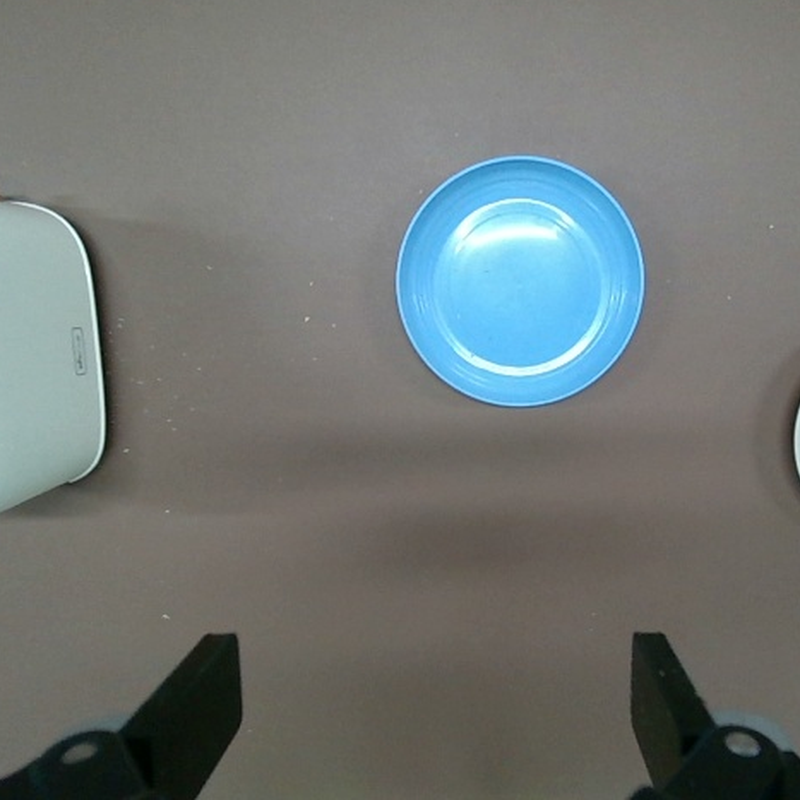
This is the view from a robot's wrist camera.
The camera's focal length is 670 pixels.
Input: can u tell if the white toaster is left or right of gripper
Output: left
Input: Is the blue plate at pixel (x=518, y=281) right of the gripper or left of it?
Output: right
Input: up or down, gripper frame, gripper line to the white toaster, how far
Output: up 42 mm
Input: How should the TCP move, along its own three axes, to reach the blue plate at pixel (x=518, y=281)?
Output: right 41 mm / up 122 mm / forward 396 mm
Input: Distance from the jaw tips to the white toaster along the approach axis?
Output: 288 mm
